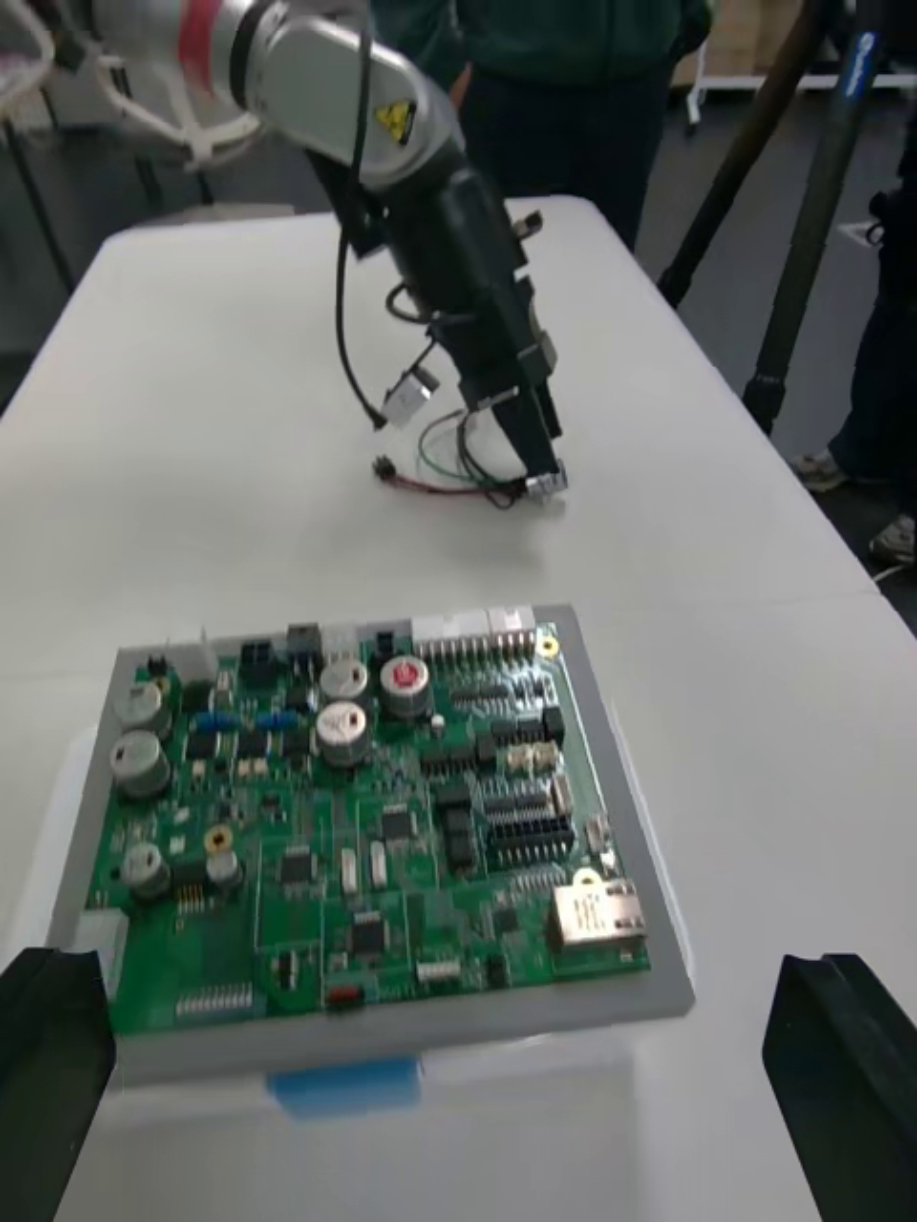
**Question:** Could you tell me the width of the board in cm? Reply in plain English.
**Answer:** The physical width of the board comes out to 17.0cm.

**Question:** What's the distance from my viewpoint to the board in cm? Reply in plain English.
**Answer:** Looking through the camera, the board is about 25.1cm away.

